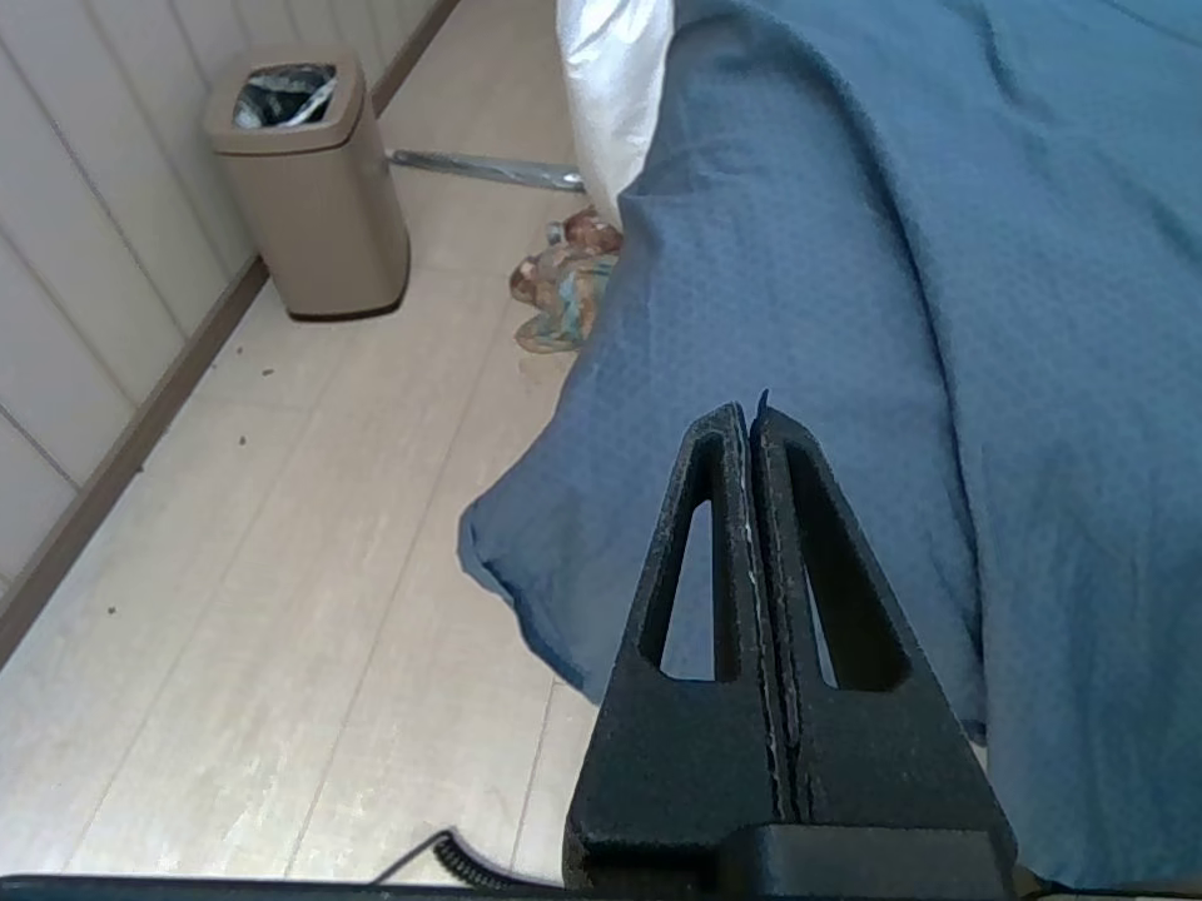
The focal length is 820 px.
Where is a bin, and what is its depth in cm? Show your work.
Pixel: (304, 182)
Edge pixels: (240, 207), (387, 159)
Apparent size = √((387 − 240)² + (207 − 159)²) = 155 px
Real size ≈ 20.2 cm
Depth = focal length × real size / apparent size = 820 × 20.2 / 155 = 106.9 cm
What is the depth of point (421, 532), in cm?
105.8
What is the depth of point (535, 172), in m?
1.466
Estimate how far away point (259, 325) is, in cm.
128.0
